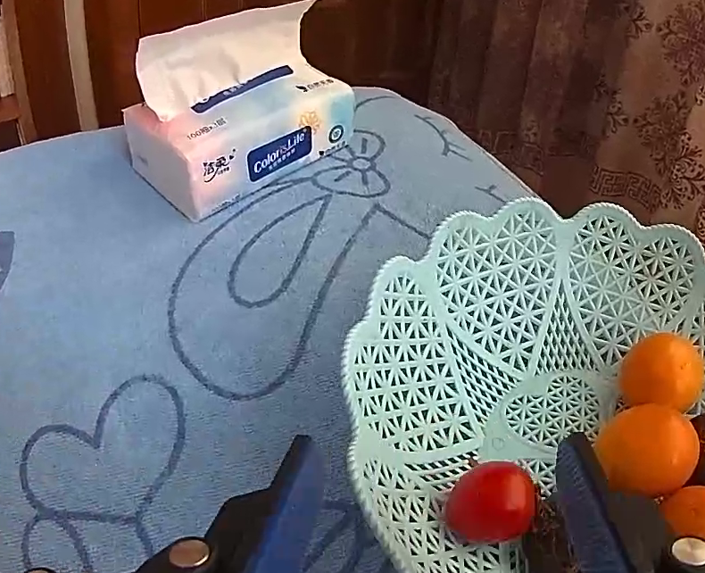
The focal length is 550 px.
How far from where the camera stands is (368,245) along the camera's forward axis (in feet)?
0.950

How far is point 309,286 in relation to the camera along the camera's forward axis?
0.873ft

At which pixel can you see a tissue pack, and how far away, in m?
(240, 129), 0.296 m

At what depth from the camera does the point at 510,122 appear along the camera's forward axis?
844 mm

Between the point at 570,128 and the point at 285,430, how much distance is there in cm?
78.4

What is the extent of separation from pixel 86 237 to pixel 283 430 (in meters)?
0.174

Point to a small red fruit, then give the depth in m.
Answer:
(489, 500), 0.153 m

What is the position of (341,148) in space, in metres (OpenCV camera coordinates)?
(-0.009, -0.094, 0.367)

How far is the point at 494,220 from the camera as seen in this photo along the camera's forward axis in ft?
0.744

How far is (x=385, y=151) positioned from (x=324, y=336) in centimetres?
16.8

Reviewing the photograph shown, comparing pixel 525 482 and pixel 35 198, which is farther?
pixel 35 198

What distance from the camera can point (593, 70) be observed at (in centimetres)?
75.5

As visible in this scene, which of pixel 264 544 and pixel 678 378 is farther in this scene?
pixel 678 378

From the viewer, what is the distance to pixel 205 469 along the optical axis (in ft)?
0.638

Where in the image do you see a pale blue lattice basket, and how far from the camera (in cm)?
(473, 322), 22.5 cm

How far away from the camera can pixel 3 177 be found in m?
0.339

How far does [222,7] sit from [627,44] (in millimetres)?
808

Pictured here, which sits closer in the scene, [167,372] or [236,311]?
[167,372]

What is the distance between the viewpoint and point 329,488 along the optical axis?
19.2 centimetres

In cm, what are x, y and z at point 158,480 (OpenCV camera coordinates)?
(-7.5, 7.1, 18.9)
